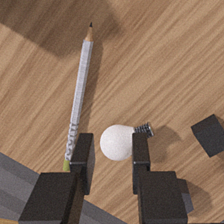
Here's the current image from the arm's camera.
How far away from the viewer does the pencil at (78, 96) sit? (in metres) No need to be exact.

0.21 m

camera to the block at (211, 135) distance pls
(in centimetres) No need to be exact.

21 cm

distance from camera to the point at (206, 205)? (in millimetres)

265 mm

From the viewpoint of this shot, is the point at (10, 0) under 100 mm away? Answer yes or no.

No

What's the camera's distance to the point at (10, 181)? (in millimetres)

267 mm

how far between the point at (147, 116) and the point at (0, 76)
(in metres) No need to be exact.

0.13 m

